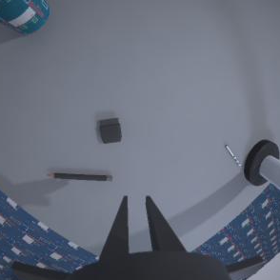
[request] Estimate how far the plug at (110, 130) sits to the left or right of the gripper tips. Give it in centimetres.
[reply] 3 cm left.
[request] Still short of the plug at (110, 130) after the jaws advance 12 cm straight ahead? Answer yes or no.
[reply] No.
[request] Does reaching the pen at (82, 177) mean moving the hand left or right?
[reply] Left.
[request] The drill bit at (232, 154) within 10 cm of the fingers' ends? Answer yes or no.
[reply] No.
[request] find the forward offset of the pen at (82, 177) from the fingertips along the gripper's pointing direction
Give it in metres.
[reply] About 0.09 m.
